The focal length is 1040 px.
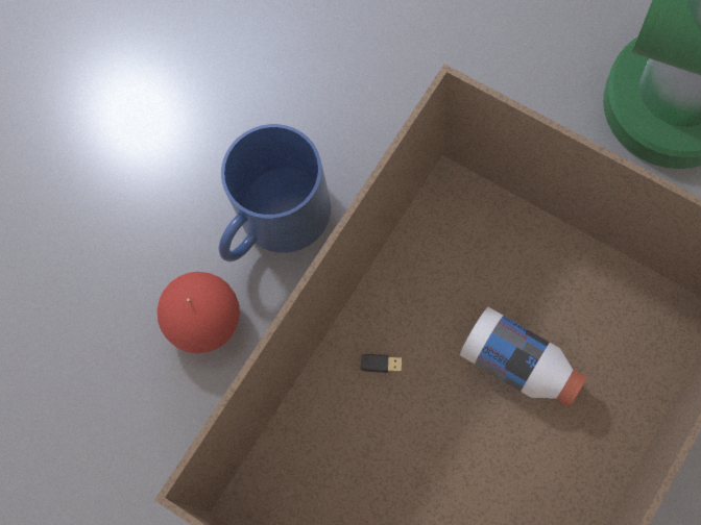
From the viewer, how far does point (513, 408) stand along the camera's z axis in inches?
35.63

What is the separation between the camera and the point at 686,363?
2.976 feet

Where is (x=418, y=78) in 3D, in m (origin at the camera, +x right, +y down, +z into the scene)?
(0.066, -0.179, 1.008)

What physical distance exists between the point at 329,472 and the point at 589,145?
1.162 ft

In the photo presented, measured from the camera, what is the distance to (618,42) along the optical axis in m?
1.006

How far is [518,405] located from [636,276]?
6.28 inches

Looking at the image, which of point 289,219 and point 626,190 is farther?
point 289,219

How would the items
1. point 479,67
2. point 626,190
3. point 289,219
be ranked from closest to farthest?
point 626,190 < point 289,219 < point 479,67

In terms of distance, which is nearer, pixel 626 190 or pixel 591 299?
pixel 626 190

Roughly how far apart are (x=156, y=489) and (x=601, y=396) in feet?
1.299

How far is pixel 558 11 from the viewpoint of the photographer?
1.019 metres

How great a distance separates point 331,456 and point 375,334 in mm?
115

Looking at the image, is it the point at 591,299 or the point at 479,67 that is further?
the point at 479,67

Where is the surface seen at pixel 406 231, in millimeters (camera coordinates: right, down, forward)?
(52, -28, 959)

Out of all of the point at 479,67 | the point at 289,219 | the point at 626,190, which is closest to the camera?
the point at 626,190

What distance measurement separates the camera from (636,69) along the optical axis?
0.958 m

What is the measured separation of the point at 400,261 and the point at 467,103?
0.173 m

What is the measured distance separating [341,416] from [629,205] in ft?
0.998

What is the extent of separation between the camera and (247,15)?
1041 mm

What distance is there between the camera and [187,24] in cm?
104.2

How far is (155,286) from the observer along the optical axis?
962 millimetres

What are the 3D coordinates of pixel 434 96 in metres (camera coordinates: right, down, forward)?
(0.067, -0.132, 0.827)

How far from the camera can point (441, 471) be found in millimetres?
893
